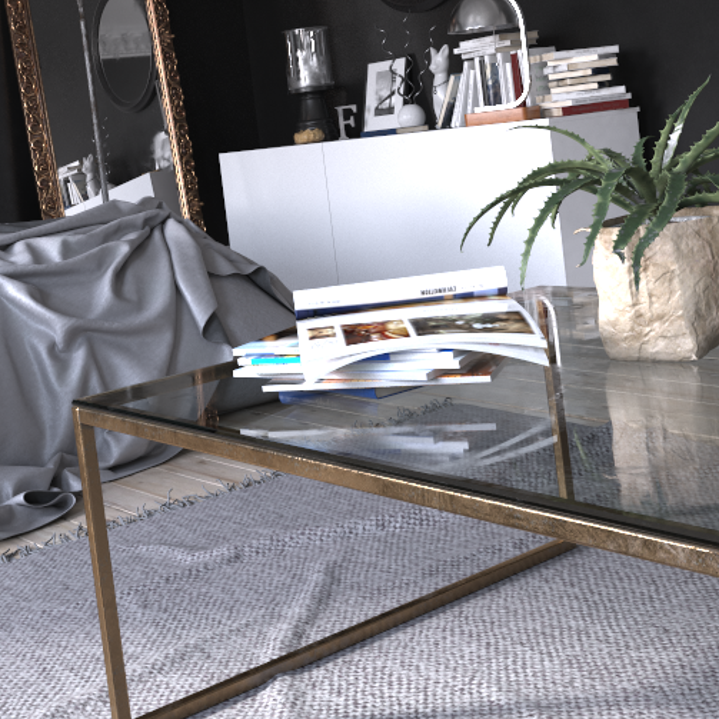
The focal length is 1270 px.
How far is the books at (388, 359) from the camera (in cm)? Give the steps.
Edges: (239, 359), (461, 359)
Physical size ~ 32.2 cm
Size in pixels = 461 - 239 = 222 px
Depth = focal length * physical size / size in pixels = 1270 * 32.2 / 222 = 184.2 cm
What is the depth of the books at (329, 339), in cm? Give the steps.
Edges: (233, 349), (444, 335)
Physical size ~ 30.8 cm
Size in pixels = sqrt((444 - 233)**2 + (349 - 335)**2) = 211 px
Depth = focal length * physical size / size in pixels = 1270 * 30.8 / 211 = 185.4 cm
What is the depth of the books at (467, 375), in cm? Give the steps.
Edges: (267, 384), (495, 370)
Physical size ~ 32.7 cm
Size in pixels = sqrt((495 - 267)**2 + (384 - 370)**2) = 228 px
Depth = focal length * physical size / size in pixels = 1270 * 32.7 / 228 = 182.1 cm
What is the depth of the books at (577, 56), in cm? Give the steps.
Edges: (539, 59), (618, 53)
Physical size ~ 33.8 cm
Size in pixels = sqrt((618 - 539)**2 + (59 - 53)**2) = 79 px
Depth = focal length * physical size / size in pixels = 1270 * 33.8 / 79 = 543.4 cm
